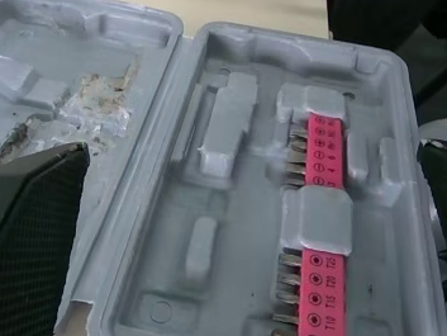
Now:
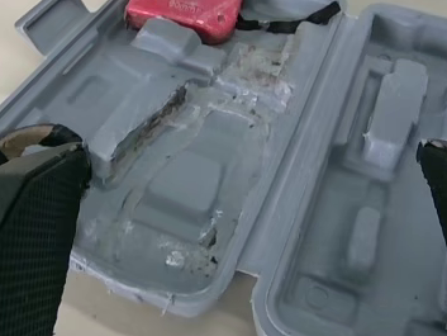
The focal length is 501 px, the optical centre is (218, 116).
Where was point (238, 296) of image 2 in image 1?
[80, 325]
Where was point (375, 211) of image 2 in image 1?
[211, 219]
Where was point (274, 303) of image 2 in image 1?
[108, 326]
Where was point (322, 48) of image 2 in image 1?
[159, 71]
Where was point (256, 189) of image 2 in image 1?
[96, 216]
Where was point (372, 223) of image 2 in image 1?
[208, 232]
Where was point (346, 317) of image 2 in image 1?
[185, 325]
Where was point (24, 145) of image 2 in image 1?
out of view
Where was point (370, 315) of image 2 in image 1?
[208, 318]
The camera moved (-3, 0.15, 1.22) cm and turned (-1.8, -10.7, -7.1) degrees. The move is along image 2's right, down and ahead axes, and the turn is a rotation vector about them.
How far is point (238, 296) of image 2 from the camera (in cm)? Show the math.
Match in image 1: (80, 325)
Lens distortion: small
Without the rotation = (80, 325) rotated by (1.8, 10.7, 7.1) degrees = (155, 287)
Shift in x = 155 - 238 = -83 px
Pixels from centre = 155 - 218 = -63 px
Depth = (focal length · move right - pixels from centre · move ahead) / shift = (501 · (-3) - (-63) · 1.22) / (-83) = (-1503 - (-76.86)) / (-83) = -1426.14 / (-83) = 17.2 cm
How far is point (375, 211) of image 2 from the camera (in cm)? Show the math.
Match in image 1: (211, 219)
Lens distortion: small
Without the rotation = (211, 219) rotated by (1.8, 10.7, 7.1) degrees = (293, 208)
Shift in x = 293 - 375 = -82 px
Pixels from centre = 293 - 218 = 75 px
Depth = (focal length · move right - pixels from centre · move ahead) / shift = (501 · (-3) - 75 · 1.22) / (-82) = (-1503 - 91.5) / (-82) = -1594.5 / (-82) = 19.4 cm
